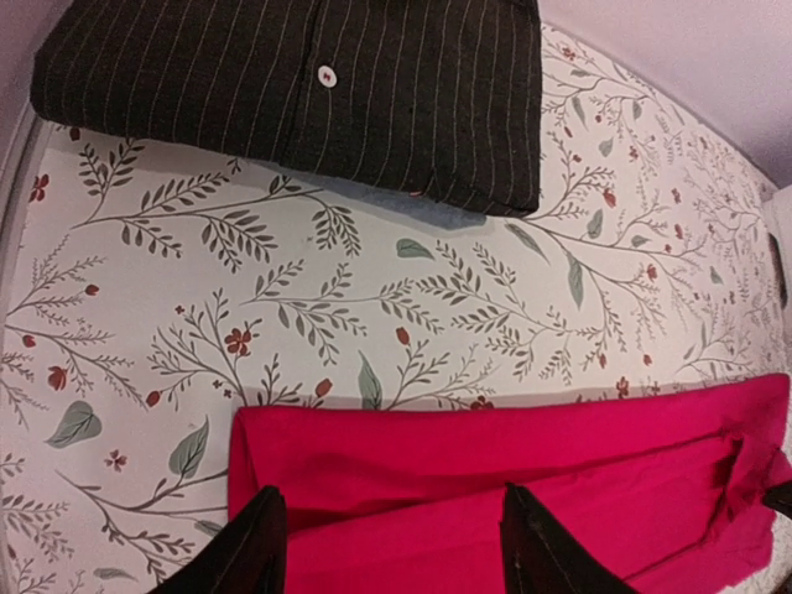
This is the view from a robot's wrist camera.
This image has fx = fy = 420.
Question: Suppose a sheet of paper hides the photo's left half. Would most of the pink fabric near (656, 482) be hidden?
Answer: No.

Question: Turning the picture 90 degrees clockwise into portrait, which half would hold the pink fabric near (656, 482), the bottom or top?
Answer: Bottom.

